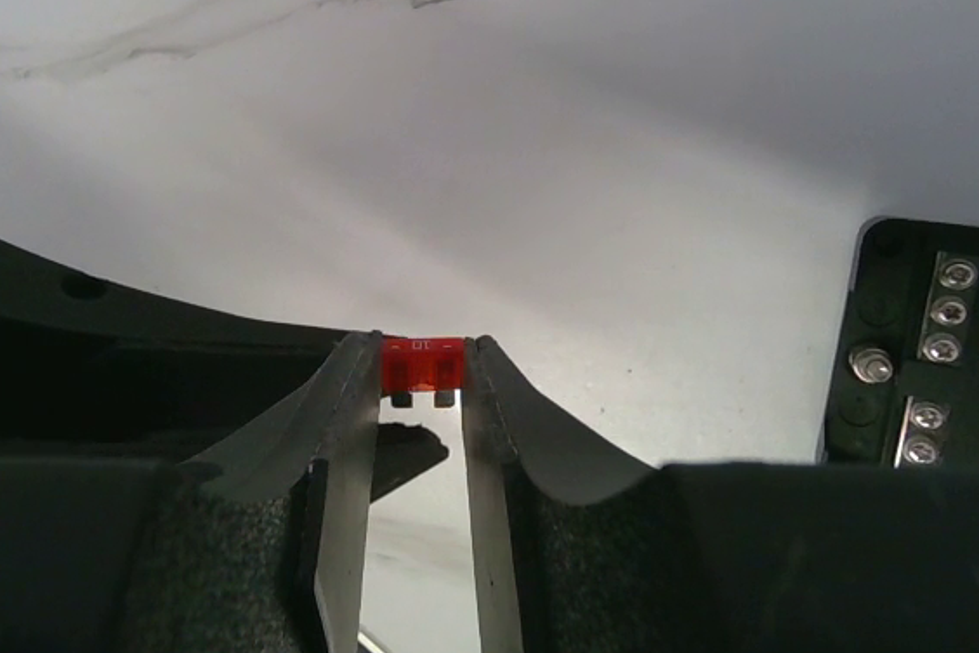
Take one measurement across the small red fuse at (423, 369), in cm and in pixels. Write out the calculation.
True span ~ 1.1 cm
Edge pixels: (423, 339), (423, 391)
Apparent span = 391 - 339 = 52 px
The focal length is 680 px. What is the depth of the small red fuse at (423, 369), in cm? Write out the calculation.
Depth = focal length * true span / apparent span = 680 * 1.1 / 52 = 14.4 cm
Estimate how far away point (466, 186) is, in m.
0.272
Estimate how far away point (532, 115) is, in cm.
25.5
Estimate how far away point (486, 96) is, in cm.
26.4
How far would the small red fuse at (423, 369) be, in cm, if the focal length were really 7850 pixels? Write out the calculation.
Depth = focal length * true span / apparent span = 7850 * 1.1 / 52 = 166.1 cm
